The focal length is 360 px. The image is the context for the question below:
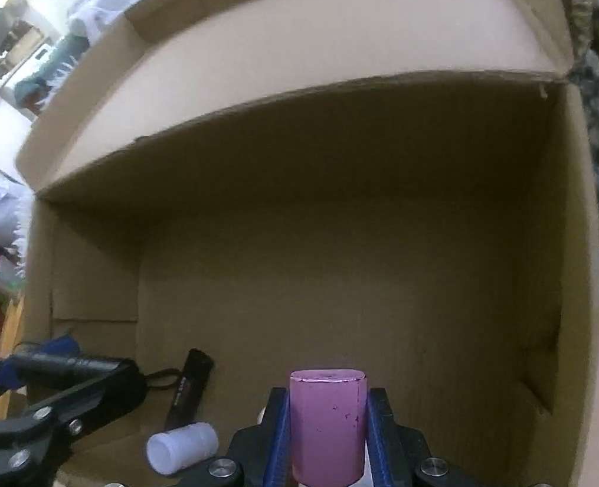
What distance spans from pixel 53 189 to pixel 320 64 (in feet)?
0.57

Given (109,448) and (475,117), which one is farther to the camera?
(109,448)

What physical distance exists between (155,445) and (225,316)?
9.6cm

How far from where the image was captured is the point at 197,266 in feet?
0.82

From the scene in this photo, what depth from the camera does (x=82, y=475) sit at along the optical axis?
16.7cm

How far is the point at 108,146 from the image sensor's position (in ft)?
0.53

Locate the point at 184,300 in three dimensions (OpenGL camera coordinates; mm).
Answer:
(-83, -39, -251)

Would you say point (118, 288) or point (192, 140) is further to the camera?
point (118, 288)

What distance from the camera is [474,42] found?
0.310ft

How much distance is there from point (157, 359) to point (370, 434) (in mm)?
214

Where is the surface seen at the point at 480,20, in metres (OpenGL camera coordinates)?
(0.061, 0.084, -0.102)

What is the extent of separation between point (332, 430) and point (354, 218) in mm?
131

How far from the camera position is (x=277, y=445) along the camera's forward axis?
81 mm

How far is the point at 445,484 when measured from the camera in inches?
2.32

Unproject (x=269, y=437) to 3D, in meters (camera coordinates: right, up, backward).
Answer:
(-0.008, -0.049, -0.083)

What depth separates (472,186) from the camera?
16.4 cm

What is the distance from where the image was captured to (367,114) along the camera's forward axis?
0.379ft

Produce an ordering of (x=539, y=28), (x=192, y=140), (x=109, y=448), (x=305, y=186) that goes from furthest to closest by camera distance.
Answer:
(x=109, y=448) → (x=305, y=186) → (x=192, y=140) → (x=539, y=28)

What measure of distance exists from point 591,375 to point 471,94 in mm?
83

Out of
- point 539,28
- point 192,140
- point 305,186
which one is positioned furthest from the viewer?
point 305,186

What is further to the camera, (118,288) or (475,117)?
(118,288)

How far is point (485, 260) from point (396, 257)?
0.05 meters

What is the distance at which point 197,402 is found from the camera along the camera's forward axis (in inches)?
8.76
